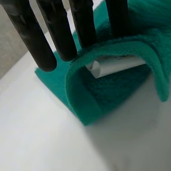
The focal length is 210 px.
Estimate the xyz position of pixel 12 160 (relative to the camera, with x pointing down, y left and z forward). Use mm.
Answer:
(87, 83, 251)

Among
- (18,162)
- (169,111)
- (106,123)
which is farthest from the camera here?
(18,162)

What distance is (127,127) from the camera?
0.517ft

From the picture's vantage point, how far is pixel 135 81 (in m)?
0.18

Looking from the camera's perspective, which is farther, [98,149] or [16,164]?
[16,164]

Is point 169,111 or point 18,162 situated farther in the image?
point 18,162

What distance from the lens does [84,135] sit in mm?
189

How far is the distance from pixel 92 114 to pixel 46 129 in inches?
3.40

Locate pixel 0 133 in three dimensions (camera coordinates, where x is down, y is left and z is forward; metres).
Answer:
(0.075, 0.130, 0.339)

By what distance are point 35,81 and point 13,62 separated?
290 millimetres

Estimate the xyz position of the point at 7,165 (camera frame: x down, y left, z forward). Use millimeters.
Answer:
(93, 89, 250)

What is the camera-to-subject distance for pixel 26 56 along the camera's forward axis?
0.61 metres

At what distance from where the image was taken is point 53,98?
0.943 ft

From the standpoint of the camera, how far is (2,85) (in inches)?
22.64

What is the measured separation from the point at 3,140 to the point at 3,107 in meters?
0.13

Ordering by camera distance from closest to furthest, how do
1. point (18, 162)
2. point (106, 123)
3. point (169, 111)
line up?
point (169, 111)
point (106, 123)
point (18, 162)

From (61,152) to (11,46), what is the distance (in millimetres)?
514

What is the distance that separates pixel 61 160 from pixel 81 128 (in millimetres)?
34

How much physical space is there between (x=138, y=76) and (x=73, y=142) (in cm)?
8.5

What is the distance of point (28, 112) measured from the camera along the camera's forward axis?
12.48 inches

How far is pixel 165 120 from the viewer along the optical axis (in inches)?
5.41

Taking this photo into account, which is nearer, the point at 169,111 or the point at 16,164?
the point at 169,111

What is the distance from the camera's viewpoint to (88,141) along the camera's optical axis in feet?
0.59
